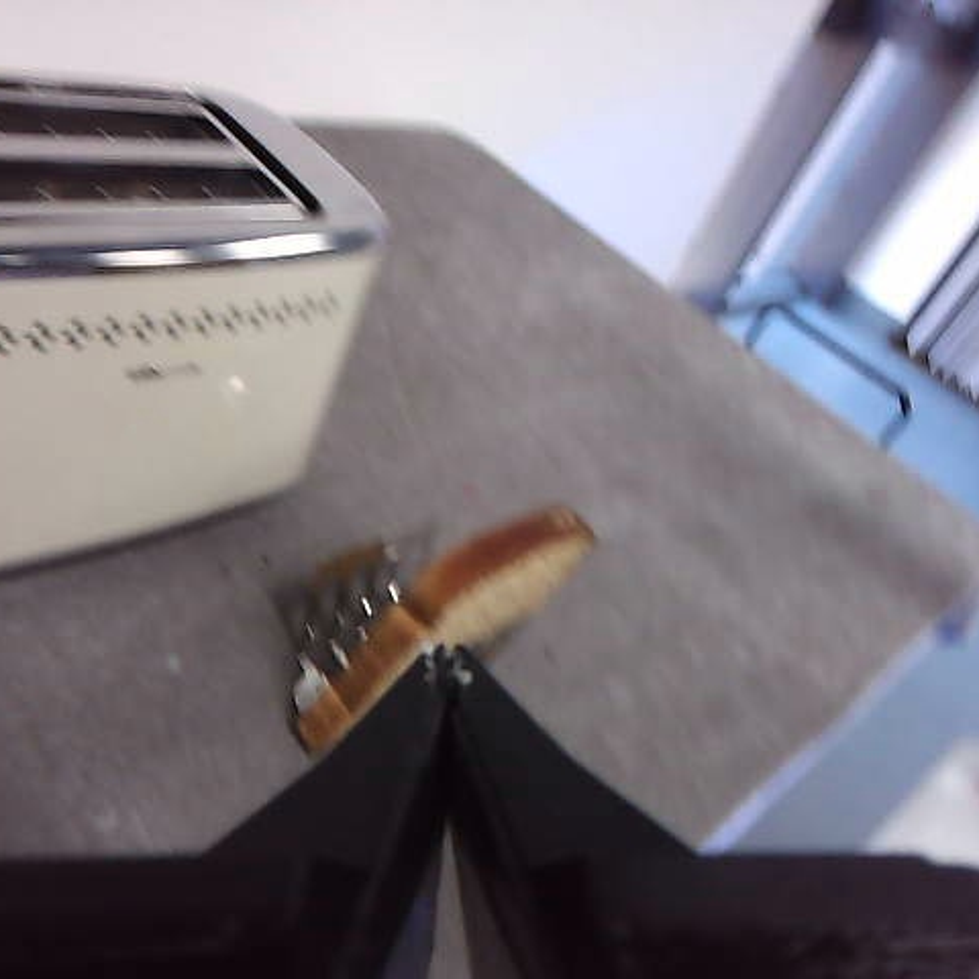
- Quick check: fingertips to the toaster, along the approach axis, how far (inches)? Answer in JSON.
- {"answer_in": 9.4}
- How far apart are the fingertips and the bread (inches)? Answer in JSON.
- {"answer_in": 8.7}
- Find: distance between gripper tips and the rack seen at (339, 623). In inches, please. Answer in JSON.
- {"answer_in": 14.0}
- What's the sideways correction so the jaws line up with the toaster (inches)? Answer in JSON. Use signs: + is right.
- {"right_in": -5.8}
